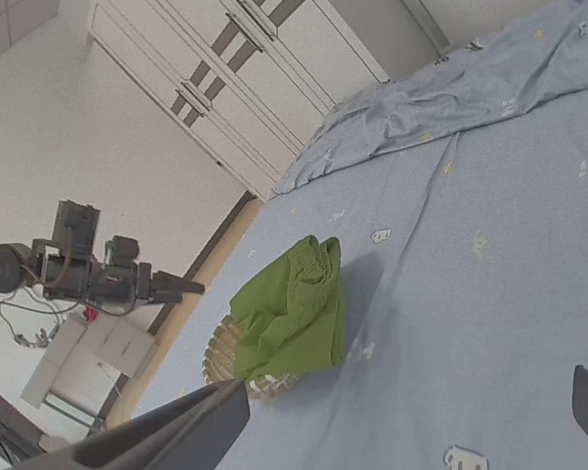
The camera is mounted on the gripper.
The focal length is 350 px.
Between the surface at (553, 421) and the surface at (152, 177), the nearer to the camera turns out to be the surface at (553, 421).
In this photo, of the surface at (241, 159) and the surface at (461, 236), the more distant one is the surface at (241, 159).
From the camera, the surface at (268, 175) is more distant than the surface at (468, 295) by 2.05 metres.
The distance separating the surface at (241, 159) and the surface at (461, 236) is roughly 2.14 metres.
The surface at (185, 204) lies at roughly 3.54 metres from the camera.
The surface at (152, 177) and the surface at (185, 204) sit about 0.41 metres from each other.
